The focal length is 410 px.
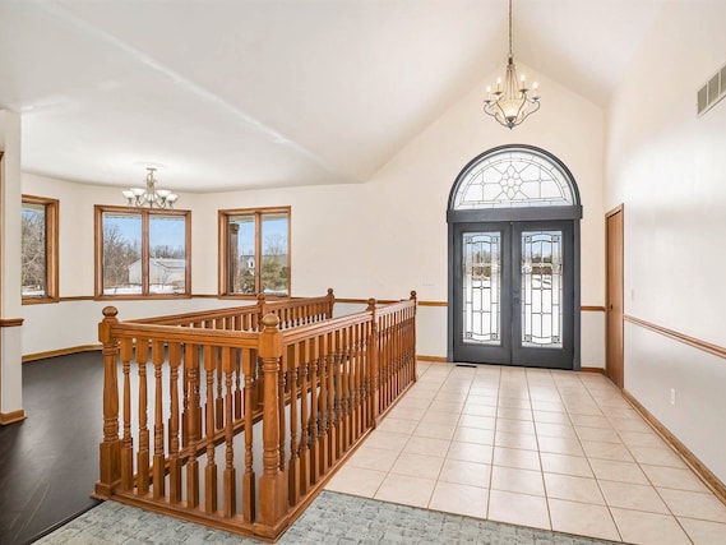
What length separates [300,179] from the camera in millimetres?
6501

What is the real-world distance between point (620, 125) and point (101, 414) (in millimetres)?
6198

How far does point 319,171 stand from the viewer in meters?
5.96

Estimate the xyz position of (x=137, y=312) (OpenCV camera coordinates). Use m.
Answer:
(-3.83, 0.67, 7.14)

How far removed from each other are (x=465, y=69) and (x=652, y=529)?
496 cm

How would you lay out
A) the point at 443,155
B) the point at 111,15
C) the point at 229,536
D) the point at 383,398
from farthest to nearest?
the point at 443,155 > the point at 383,398 > the point at 111,15 > the point at 229,536

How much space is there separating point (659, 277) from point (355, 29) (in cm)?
330

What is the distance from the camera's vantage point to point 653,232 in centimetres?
350

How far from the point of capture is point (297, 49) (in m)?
3.35

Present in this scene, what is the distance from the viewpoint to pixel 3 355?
149 inches

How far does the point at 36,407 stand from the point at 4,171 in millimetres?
2248

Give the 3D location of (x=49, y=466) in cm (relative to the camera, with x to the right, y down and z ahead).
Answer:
(-215, 133, 290)

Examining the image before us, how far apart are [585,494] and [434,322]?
3.72 meters

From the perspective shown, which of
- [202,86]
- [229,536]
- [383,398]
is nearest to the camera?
[229,536]

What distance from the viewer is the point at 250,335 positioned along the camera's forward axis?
2187 millimetres

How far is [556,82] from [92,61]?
5325 millimetres

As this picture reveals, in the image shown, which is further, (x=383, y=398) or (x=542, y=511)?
(x=383, y=398)

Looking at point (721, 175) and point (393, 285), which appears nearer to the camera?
point (721, 175)

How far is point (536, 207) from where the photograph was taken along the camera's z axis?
560 cm

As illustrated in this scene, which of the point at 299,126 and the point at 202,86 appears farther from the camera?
the point at 299,126

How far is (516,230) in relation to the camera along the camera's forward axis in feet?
18.8

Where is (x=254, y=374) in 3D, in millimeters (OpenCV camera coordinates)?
(-1074, 1016, 4128)

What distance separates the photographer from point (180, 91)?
11.1 ft
